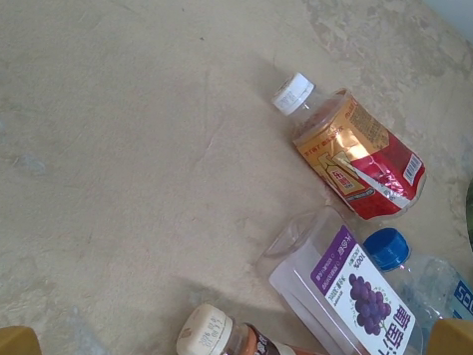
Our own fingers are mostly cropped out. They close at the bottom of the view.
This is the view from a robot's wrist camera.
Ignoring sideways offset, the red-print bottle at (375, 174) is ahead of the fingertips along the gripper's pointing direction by 196 mm.
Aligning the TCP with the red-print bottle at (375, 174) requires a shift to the right.
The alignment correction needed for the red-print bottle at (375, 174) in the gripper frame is 107 mm right and 38 mm down.
